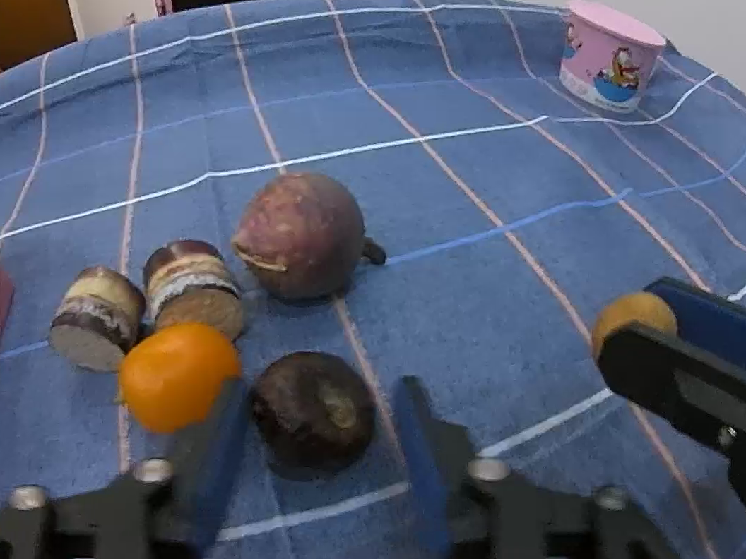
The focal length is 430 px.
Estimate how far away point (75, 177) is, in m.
0.252
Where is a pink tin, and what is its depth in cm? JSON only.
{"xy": [613, 53], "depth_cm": 26.7}
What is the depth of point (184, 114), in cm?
29.8
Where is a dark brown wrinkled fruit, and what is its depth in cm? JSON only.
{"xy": [299, 238], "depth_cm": 14.3}
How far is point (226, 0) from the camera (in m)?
1.467
